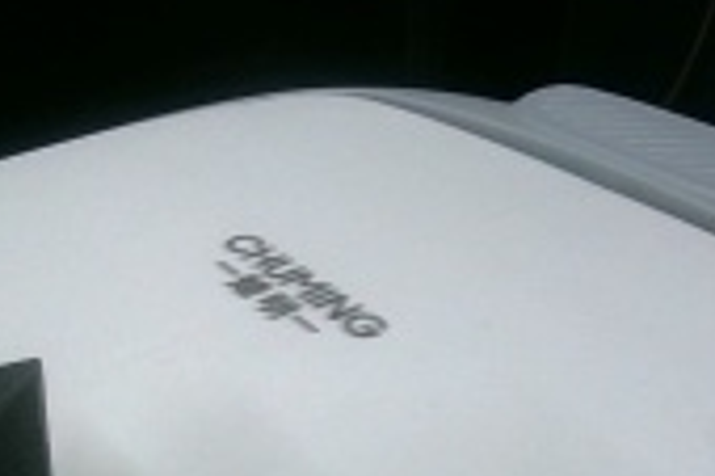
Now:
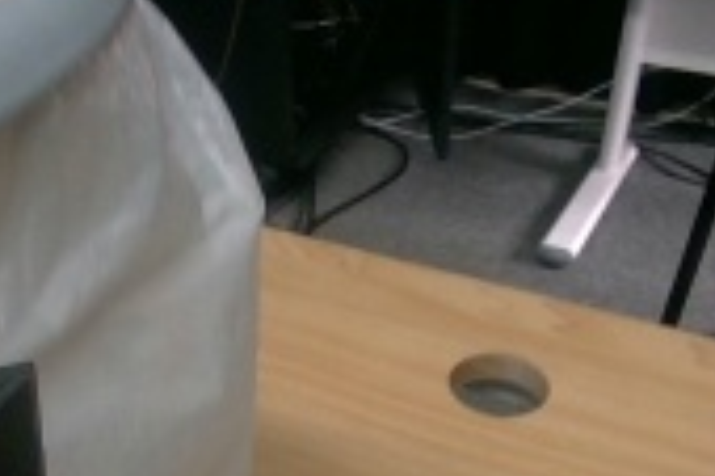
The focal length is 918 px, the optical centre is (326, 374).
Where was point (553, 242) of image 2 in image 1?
out of view
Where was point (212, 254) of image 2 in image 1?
out of view
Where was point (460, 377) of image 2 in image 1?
out of view
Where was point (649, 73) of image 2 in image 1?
out of view
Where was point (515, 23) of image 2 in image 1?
out of view
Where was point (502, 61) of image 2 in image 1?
out of view
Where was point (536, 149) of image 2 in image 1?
out of view
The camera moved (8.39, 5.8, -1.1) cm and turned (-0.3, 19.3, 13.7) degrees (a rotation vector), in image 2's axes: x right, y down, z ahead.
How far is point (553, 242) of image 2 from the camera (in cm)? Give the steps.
Same point in image 1: out of view, so can't triangulate
Depth by eye ≈ 167.1 cm
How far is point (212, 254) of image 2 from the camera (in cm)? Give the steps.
Same point in image 1: out of view, so can't triangulate
Depth by eye ≈ 18.7 cm
